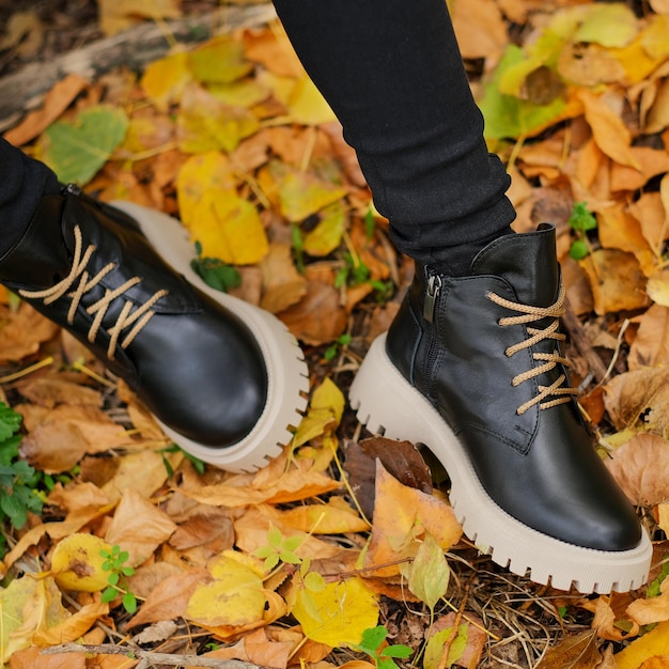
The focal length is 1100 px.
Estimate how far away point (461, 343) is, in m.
0.826
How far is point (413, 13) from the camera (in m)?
0.691
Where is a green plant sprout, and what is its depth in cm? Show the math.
Location: (118, 577)
Endpoints: (111, 547), (128, 612)
Size in pixels = √((128 − 111)² + (612 − 547)²) = 67 px
True size ≈ 5.3 cm
Distance from the camera = focal length × true size / size in pixels = 1100 × 5.3 / 67 = 87.0 cm
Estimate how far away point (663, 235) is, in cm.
95.1
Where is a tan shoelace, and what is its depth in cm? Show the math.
Location: (102, 302)
Endpoints: (66, 276), (142, 327)
Size in pixels = √((142 − 66)² + (327 − 276)²) = 92 px
True size ≈ 7.5 cm
Distance from the camera = focal length × true size / size in pixels = 1100 × 7.5 / 92 = 89.7 cm
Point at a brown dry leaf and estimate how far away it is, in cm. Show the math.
Location: (269, 494)
Endpoints: (184, 494), (339, 482)
Size in pixels = √((339 − 184)² + (494 − 482)²) = 155 px
True size ≈ 12.5 cm
Distance from the camera = focal length × true size / size in pixels = 1100 × 12.5 / 155 = 88.7 cm
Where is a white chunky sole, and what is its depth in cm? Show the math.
Location: (471, 497)
Endpoints: (356, 379), (625, 591)
Size in pixels = √((625 − 356)² + (591 − 379)²) = 342 px
True size ≈ 25.6 cm
Distance from the camera = focal length × true size / size in pixels = 1100 × 25.6 / 342 = 82.3 cm
